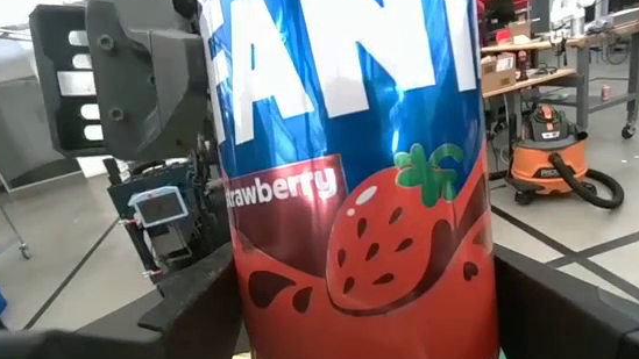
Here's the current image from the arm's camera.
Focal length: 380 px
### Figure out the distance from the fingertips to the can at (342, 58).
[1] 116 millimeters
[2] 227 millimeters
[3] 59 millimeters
[3]

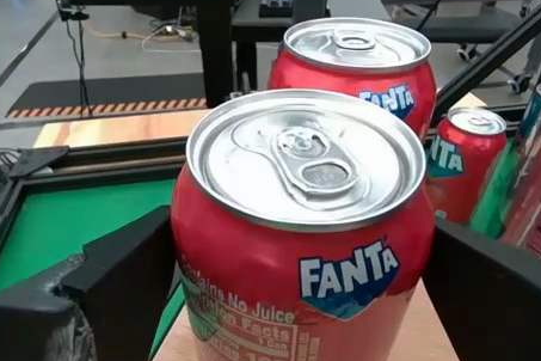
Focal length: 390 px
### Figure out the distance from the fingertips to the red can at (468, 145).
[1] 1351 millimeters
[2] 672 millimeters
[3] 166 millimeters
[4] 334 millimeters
[4]

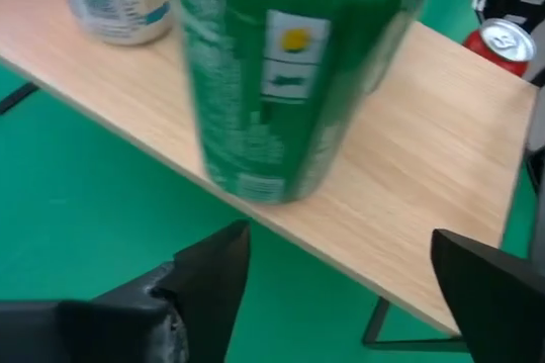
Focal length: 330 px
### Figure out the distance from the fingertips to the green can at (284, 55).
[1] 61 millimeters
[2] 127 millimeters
[1]

